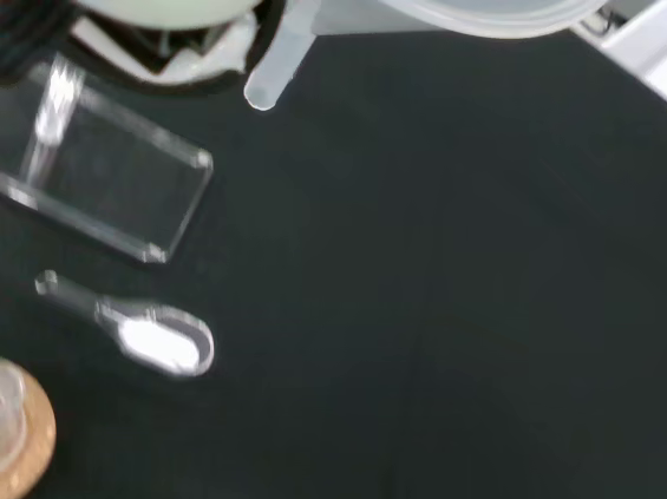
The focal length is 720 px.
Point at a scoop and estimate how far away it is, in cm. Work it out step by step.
Position in the image: (161, 336)
Edge pixels: (36, 285), (213, 358)
Size in the image = sqrt((213 - 36)**2 + (358 - 285)**2) = 191 px
Real size ~ 10.8 cm
Distance = focal length * real size / size in the image = 720 * 10.8 / 191 = 40.7 cm
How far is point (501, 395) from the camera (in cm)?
58.0
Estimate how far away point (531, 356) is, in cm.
61.9
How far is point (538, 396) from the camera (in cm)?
60.3
